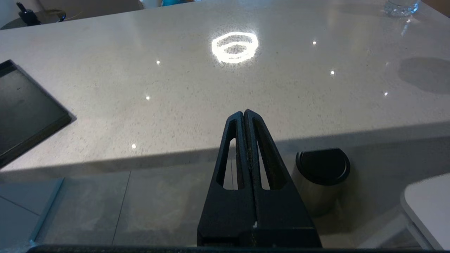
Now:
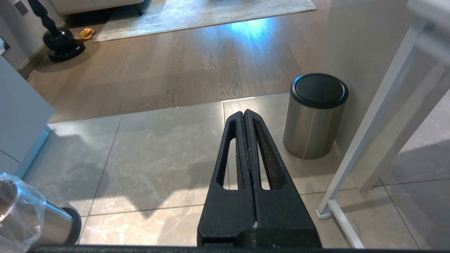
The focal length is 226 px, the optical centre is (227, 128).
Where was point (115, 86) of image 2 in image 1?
hidden
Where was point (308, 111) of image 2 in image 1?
[312, 185]
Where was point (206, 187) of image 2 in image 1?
hidden
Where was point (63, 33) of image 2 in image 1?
hidden
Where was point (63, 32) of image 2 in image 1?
hidden
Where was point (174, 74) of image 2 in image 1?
hidden
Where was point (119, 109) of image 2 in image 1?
hidden
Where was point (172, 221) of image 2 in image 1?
out of view
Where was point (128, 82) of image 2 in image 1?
hidden
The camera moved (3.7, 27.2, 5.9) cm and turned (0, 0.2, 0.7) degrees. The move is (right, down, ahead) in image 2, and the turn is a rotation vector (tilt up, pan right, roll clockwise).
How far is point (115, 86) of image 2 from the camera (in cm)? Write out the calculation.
Same point in image 1: hidden, so can't triangulate
Depth by eye ≈ 145.5 cm
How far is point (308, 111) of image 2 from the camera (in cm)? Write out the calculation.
Same point in image 1: (312, 185)
Lens distortion: small
With the camera's turn undone = (312, 185) rotated by (0, -0.2, -0.7) degrees = (312, 184)
Shift in y = 184 − 111 = 73 px
Pixels from centre = 184 − 128 = 56 px
Depth = (focal length × move down − pixels from centre × move ahead) ÷ shift = (226 × 27.2 − 56 × 5.9) ÷ 73 = (6147.2 − 330.4) ÷ 73 = 5816.8 ÷ 73 = 79.7 cm
